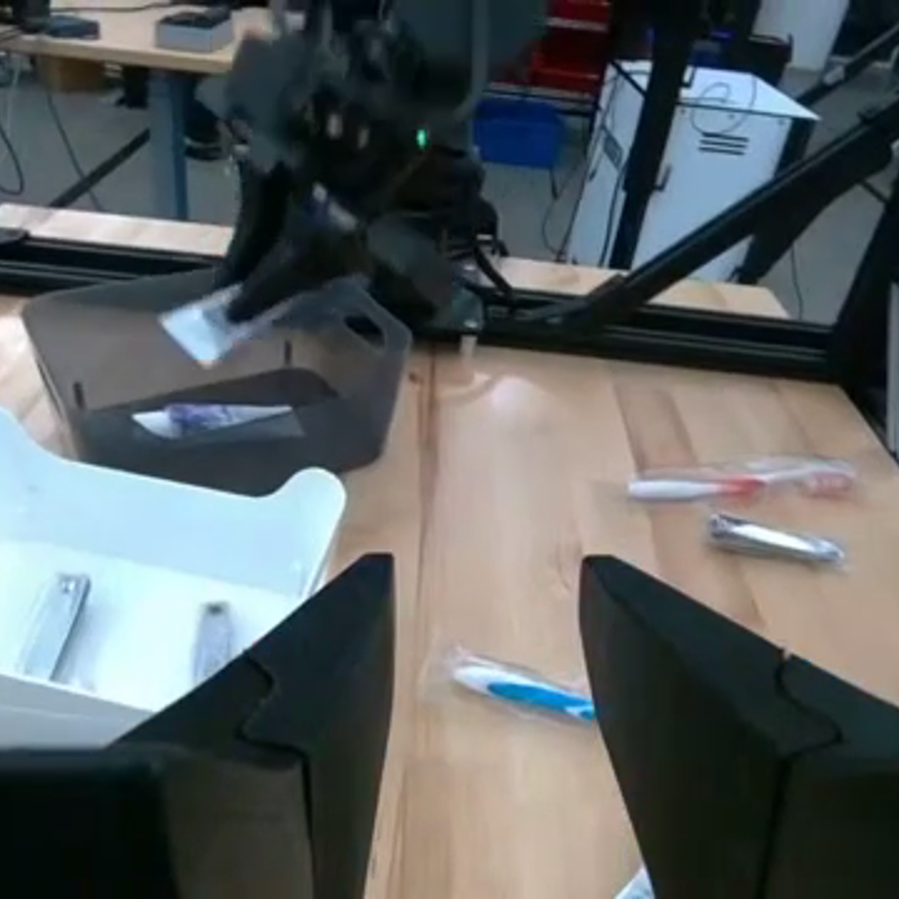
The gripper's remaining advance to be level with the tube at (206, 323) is 325 millimetres.
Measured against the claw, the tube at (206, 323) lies left.
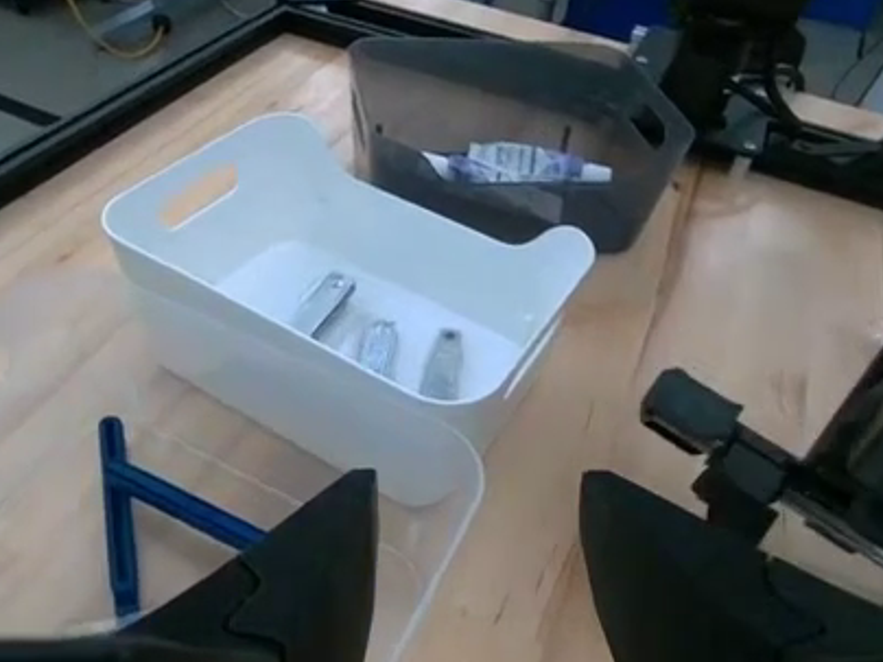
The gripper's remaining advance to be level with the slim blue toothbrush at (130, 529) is 147 millimetres.
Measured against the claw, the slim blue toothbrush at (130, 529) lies left.
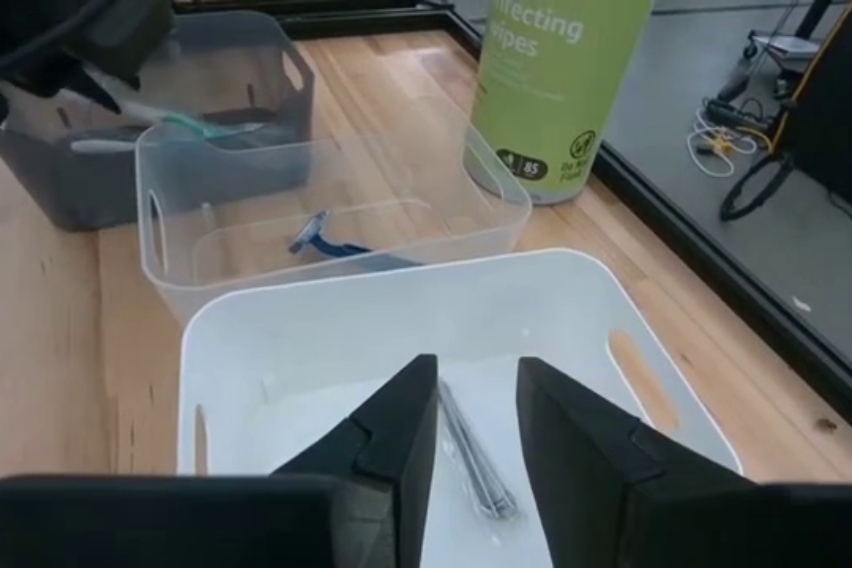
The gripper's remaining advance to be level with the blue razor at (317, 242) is 232 millimetres.
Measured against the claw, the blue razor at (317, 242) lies left.
